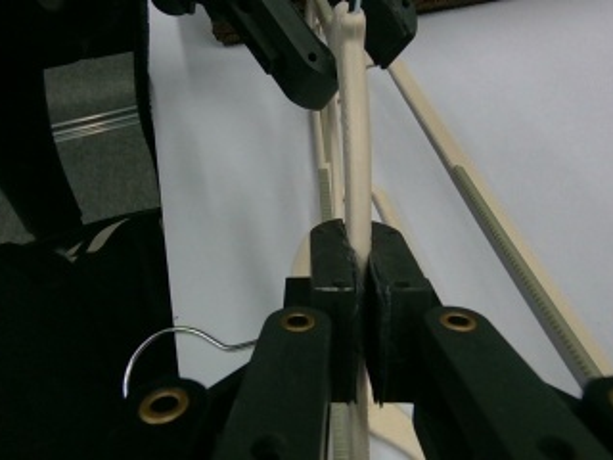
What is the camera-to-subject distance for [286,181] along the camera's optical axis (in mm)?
257

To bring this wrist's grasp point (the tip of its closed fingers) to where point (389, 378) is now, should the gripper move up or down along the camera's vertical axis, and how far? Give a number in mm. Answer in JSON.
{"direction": "down", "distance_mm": 22}

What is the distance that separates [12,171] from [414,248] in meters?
0.422

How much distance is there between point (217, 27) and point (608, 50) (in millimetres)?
312

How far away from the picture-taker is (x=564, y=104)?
0.937ft

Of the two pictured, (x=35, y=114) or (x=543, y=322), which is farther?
(x=35, y=114)

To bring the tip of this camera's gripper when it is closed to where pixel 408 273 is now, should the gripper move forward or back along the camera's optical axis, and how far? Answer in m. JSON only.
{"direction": "back", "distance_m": 0.030}

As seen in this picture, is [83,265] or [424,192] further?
[83,265]

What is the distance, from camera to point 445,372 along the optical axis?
0.062 m

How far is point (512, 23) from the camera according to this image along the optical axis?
35.1cm

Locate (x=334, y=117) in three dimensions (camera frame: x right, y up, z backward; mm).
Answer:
(19, 77, -284)

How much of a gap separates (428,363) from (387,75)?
288 millimetres

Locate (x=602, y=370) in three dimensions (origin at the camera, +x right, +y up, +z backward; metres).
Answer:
(0.129, -0.061, -0.177)

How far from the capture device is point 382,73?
31.9 cm

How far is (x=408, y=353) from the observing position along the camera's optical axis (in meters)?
0.077

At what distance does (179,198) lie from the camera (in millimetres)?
254

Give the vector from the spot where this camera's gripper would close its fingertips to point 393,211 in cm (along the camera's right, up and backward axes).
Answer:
(3.9, 1.7, -12.5)

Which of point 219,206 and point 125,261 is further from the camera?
point 125,261

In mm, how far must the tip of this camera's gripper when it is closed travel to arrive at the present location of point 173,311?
128

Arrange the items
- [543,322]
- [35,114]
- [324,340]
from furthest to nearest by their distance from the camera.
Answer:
[35,114] > [543,322] > [324,340]

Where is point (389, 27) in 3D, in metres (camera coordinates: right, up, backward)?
(0.029, 0.069, -0.141)

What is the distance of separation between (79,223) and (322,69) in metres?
0.484

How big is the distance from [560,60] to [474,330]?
0.334 m

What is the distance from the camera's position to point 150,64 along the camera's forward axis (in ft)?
1.125

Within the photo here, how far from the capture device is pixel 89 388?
0.838 feet

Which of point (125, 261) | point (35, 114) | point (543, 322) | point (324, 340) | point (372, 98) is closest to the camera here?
point (324, 340)

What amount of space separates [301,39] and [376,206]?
132 mm
